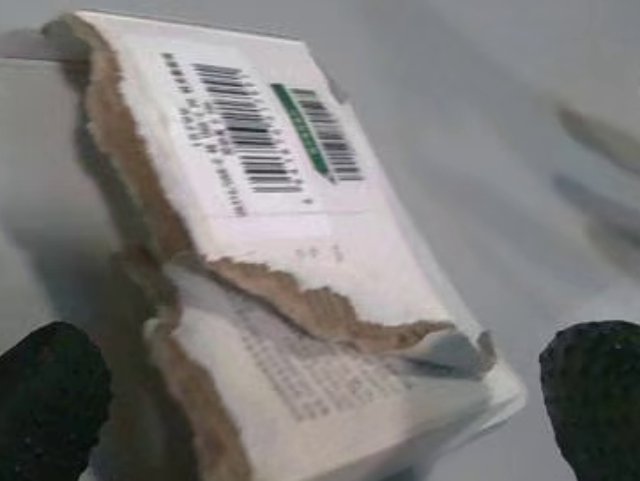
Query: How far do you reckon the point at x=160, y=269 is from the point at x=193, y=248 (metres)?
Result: 0.008
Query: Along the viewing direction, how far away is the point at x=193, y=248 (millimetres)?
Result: 133
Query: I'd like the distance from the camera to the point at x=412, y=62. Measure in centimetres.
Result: 27.4
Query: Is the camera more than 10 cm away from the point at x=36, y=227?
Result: yes
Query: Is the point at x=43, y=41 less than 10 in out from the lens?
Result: yes
